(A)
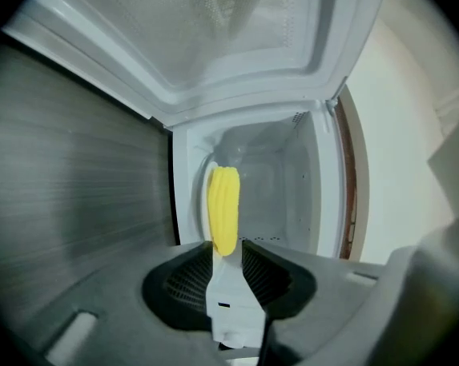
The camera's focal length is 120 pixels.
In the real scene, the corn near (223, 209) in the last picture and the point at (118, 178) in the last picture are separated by 14.3 cm, point to point.
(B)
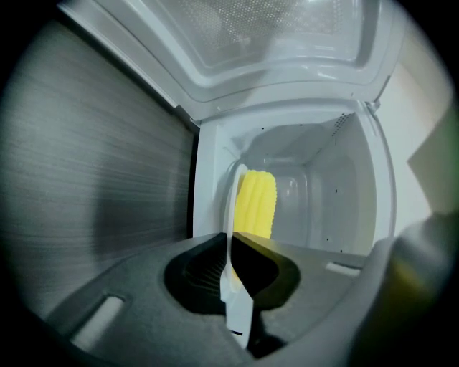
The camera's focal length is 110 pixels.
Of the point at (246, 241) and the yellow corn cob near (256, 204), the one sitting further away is the yellow corn cob near (256, 204).
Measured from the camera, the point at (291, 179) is 32.5 cm away.
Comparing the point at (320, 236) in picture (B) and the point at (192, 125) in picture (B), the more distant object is the point at (320, 236) in picture (B).
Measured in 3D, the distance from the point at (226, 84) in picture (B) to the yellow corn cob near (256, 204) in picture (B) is 13.2 cm.
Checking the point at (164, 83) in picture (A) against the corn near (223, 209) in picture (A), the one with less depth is the point at (164, 83) in picture (A).
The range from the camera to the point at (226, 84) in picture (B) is 8.4 cm.
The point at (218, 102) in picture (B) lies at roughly 10.4 cm from the camera.
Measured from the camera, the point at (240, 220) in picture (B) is 11.7 cm away.
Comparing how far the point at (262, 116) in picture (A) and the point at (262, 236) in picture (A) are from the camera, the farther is the point at (262, 236) in picture (A).
